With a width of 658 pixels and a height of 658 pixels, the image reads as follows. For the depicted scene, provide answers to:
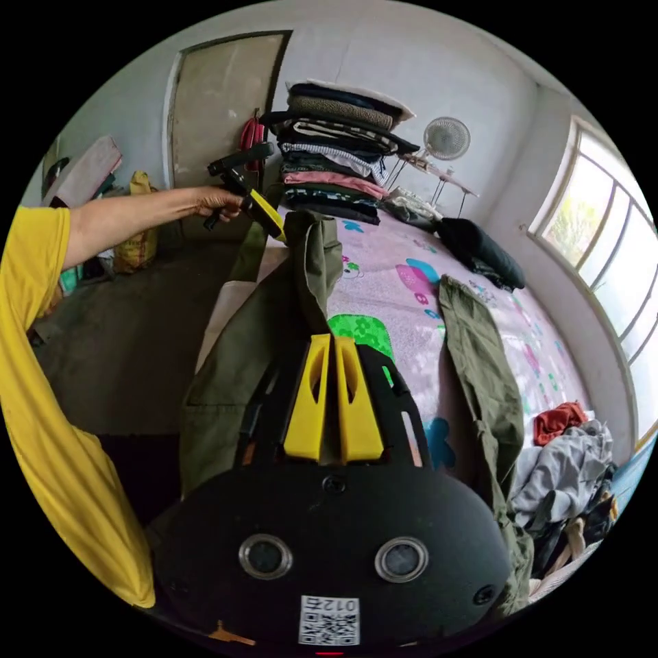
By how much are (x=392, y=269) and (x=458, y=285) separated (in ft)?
0.674

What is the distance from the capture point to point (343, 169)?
515mm

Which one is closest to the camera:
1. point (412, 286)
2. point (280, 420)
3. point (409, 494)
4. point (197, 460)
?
point (409, 494)

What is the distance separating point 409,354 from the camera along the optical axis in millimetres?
327

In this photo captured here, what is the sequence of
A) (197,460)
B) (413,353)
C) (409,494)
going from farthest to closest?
1. (413,353)
2. (197,460)
3. (409,494)

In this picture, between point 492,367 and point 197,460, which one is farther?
point 492,367

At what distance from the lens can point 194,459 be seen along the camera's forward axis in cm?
14.3

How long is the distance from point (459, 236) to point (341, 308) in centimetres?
91.1

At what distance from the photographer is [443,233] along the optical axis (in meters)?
0.879

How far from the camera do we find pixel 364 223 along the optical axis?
70.2 cm

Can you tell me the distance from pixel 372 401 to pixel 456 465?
29.0 cm

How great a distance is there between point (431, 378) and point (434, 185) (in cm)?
186.2

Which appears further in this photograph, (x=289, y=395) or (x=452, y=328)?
(x=452, y=328)

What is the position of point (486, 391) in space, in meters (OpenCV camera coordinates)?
(0.328, 0.118, 0.311)

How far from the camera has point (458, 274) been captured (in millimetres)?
656

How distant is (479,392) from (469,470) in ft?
0.436

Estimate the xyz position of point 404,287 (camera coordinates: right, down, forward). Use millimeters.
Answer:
(190, -120, 458)

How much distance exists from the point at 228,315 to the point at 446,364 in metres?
0.395

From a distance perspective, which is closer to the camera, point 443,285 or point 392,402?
point 392,402

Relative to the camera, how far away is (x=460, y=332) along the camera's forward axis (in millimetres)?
383

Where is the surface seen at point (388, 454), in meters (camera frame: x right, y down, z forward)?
(0.020, 0.040, 0.056)

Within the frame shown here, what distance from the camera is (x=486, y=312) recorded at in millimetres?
466

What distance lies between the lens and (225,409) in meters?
0.182
